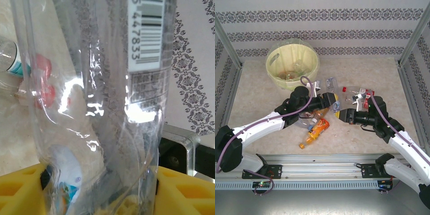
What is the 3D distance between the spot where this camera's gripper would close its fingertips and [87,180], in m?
0.020

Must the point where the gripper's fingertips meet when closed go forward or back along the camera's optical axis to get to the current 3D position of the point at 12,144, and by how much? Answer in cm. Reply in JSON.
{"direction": "forward", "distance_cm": 23.3}

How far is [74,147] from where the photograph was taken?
75 millimetres

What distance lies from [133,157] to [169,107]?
566mm

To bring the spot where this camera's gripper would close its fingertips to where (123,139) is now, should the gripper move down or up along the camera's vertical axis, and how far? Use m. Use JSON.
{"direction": "up", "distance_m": 0.022}

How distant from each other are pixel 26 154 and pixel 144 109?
13.33 inches

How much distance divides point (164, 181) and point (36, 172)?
0.182 feet

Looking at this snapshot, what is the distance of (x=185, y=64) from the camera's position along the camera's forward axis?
0.570m

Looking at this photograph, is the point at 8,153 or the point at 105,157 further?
the point at 8,153

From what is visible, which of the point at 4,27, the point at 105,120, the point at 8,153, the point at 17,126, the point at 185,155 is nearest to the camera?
the point at 105,120

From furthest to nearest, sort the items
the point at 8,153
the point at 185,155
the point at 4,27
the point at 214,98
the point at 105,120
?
the point at 214,98
the point at 4,27
the point at 8,153
the point at 185,155
the point at 105,120

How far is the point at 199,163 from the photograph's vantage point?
0.145 meters

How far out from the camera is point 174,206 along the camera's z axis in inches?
2.42

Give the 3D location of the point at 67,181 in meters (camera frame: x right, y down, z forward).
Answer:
(-0.017, 0.032, 0.074)

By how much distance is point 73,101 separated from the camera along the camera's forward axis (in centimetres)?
7.3

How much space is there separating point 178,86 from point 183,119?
0.113 meters

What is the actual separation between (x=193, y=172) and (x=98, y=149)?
11.0 centimetres

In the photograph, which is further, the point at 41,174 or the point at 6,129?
the point at 6,129

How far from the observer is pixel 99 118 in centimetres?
7.3

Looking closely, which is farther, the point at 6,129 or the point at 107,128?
the point at 6,129

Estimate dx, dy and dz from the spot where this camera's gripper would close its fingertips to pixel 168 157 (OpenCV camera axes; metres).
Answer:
(0.056, 0.007, 0.060)

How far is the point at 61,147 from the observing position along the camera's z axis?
76 mm

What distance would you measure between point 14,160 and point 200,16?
24.54 inches

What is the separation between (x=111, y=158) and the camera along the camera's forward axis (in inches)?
2.93

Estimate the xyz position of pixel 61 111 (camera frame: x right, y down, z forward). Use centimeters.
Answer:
(-1.9, 0.2, 7.4)

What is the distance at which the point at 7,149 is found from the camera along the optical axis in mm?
313

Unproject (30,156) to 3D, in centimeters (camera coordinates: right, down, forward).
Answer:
(-15.9, 10.1, 35.5)
